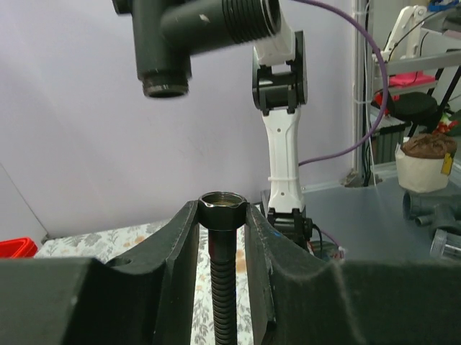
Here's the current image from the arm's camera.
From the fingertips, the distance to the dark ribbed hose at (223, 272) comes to 3.3 centimeters.
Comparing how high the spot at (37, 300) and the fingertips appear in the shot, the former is lower.
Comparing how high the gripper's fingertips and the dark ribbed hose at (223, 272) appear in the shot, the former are higher.
